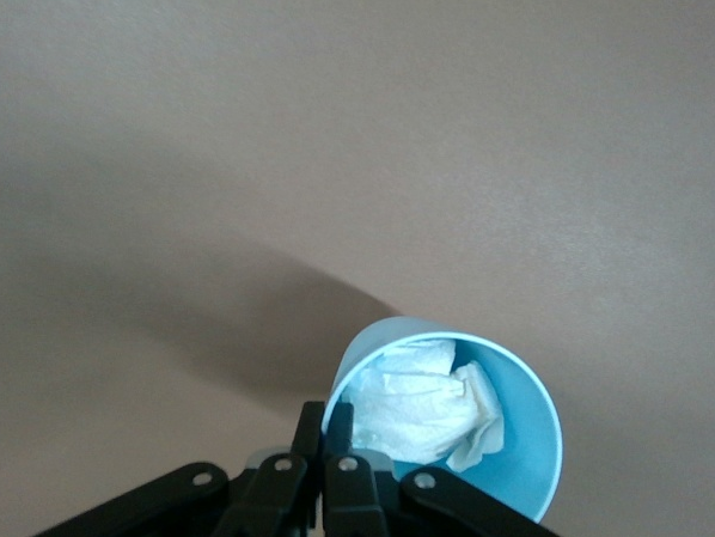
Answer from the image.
[request] Distance of the light-blue cup at column 448, row 415 from the lens (centimeters)?
[reply] 17.1 cm
[request] Distance of pixel column 153, row 109 from the lens (centimeters)?
[reply] 21.8 cm
[request] Distance of pixel column 452, row 510 from the lens (centimeters)?
[reply] 9.9 cm
[request] Distance of pixel column 32, row 72 from the lens (centimeters)?
[reply] 21.2 cm
[request] Distance of pixel column 478, row 19 from the lens (centimeters)?
[reply] 21.9 cm
[request] Distance of pixel column 512, row 35 from the lens (centimeters)?
[reply] 22.0 cm
